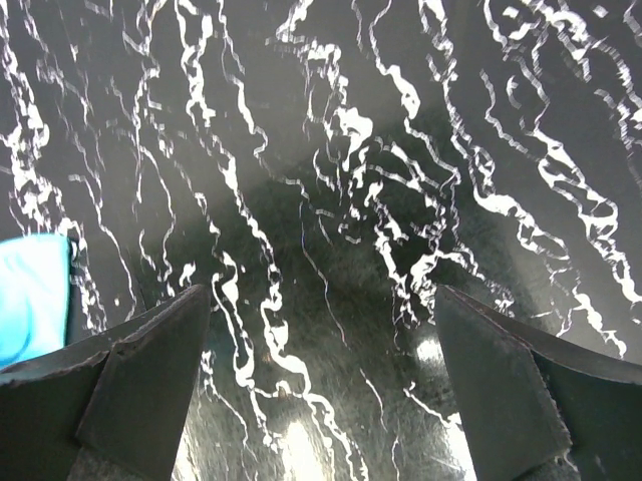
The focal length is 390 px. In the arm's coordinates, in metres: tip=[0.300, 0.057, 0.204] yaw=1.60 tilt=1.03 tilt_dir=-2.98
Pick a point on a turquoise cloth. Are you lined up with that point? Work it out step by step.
Turquoise cloth: at (34, 261)
Spot straight below the gripper: (375, 299)
Error right in the picture: about -0.339 m
Error up in the picture: about 0.041 m
Picture right, in the arm's axes = (cos(yaw), sin(yaw)) = (cos(1.60), sin(1.60)) = (-0.029, 1.000)
Picture up, in the arm's axes = (-sin(yaw), cos(yaw)) = (-1.000, -0.029)
Move = error right * picture right + error up * picture up = -0.339 * (-0.029, 1.000) + 0.041 * (-1.000, -0.029) = (-0.031, -0.340) m
Goal = tip + move = (0.300, 0.057) + (-0.031, -0.340) = (0.269, -0.283) m
Length of the move = sqrt((-0.031)^2 + (-0.340)^2) = 0.341 m
Lined up (within 0.02 m)? 0.341 >= 0.02, so no
